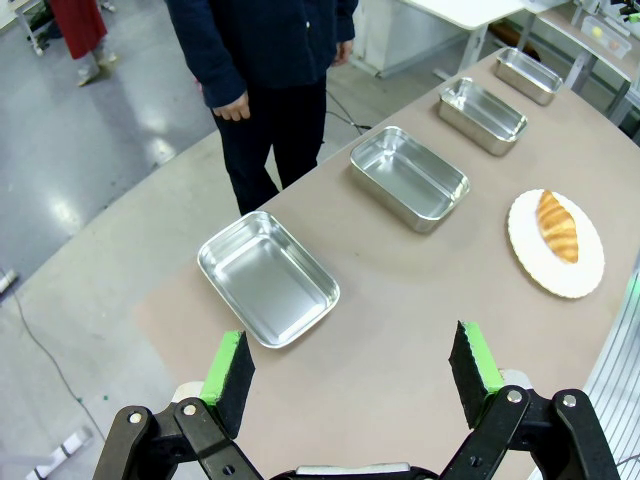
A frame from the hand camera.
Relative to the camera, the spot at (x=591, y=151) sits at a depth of 73.8cm.
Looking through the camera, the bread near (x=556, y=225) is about 56.9cm away.
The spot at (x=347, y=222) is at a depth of 58.8cm.
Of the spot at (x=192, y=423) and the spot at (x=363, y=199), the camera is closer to the spot at (x=192, y=423).
